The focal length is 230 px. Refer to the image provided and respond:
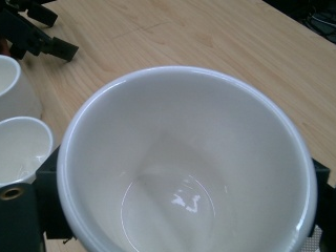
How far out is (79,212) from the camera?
59 millimetres

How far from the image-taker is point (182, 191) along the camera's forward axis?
11.0cm

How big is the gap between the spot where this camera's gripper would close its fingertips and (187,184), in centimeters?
2.2

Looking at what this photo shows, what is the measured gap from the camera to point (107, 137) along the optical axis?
87mm

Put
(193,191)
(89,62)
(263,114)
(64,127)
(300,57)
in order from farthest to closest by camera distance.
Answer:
(300,57) → (89,62) → (64,127) → (193,191) → (263,114)

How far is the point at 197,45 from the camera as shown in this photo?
366 mm

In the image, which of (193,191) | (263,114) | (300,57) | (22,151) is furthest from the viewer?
(300,57)

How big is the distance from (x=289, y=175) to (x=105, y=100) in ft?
0.217

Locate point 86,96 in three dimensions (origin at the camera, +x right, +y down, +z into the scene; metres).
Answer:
(-0.106, -0.039, 0.290)

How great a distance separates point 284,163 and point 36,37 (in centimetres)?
29.4

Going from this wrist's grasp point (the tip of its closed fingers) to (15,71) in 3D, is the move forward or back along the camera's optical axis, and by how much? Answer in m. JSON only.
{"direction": "forward", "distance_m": 0.107}

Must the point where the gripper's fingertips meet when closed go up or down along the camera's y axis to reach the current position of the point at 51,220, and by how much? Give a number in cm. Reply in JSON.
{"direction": "down", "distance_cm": 2.1}

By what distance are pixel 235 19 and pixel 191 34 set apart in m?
0.096

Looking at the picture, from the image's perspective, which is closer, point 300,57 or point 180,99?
point 180,99

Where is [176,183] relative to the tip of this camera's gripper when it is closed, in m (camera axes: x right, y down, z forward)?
(0.005, 0.020, 0.000)

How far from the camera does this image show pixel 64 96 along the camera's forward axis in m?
0.287

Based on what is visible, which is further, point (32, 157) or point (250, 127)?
point (32, 157)

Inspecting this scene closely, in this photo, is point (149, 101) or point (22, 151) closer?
point (149, 101)

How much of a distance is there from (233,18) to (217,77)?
1.262 feet

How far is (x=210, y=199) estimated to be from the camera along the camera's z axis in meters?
0.107

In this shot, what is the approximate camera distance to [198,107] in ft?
0.315

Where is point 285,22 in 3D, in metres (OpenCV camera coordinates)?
(0.210, -0.185, 0.424)

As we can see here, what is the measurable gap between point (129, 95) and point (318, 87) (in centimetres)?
34.1

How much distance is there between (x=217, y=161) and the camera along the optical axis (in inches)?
4.00

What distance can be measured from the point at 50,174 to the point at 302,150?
0.258 feet

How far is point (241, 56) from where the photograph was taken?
1.185ft

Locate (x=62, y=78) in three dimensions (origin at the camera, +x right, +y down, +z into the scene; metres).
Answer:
(-0.145, -0.066, 0.303)
